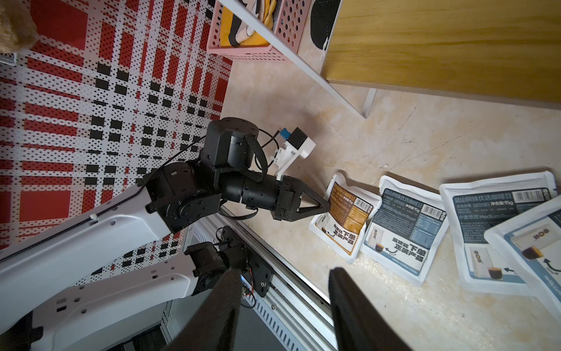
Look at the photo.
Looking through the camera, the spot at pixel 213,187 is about 27.3 centimeters away.
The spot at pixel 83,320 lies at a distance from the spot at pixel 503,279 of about 53.3 centimeters.
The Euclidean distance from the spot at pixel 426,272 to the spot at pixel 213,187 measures 32.1 centimeters.
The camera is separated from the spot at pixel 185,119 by 60.1 centimeters.
